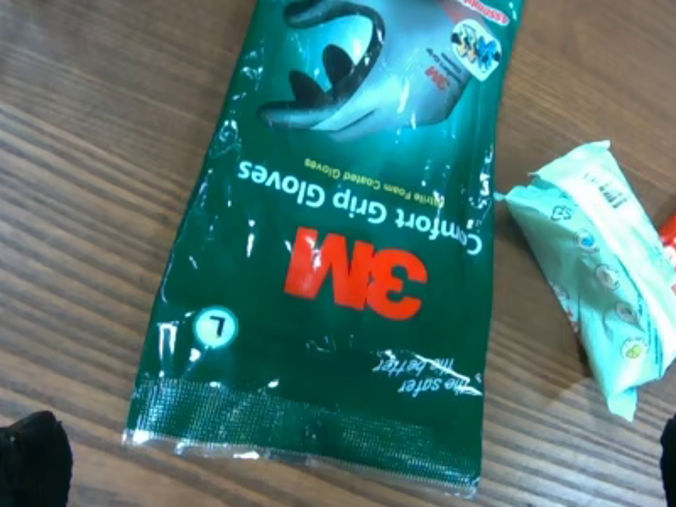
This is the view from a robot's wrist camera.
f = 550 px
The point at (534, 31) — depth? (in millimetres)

approximately 317 millimetres

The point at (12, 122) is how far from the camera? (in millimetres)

approximately 215 millimetres

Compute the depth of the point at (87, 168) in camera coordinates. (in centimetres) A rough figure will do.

approximately 22 centimetres

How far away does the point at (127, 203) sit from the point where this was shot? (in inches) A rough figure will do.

approximately 9 inches

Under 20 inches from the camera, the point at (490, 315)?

yes

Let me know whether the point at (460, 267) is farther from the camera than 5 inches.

yes

